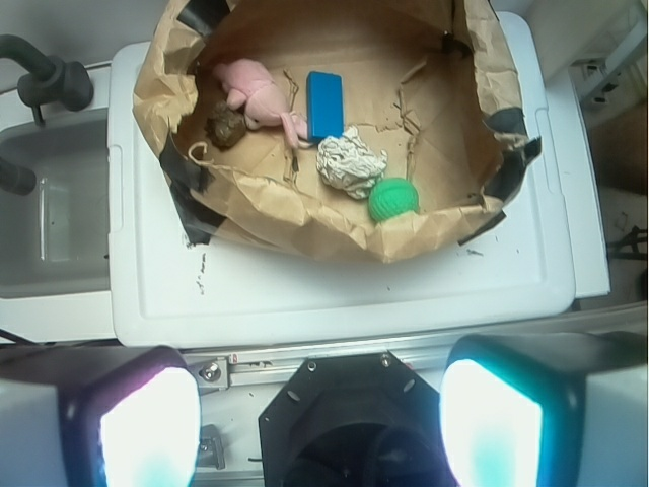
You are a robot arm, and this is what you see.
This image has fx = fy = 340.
1. Where in the image can you see a blue block?
(326,102)
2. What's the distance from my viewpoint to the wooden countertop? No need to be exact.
Not visible.
3. What's the camera's distance to point (404,205)? No need to be exact.
Approximately 268 mm.
4. Estimate the real-world distance between point (529,110) and point (401,345). No need to be exact.
Approximately 265 mm.
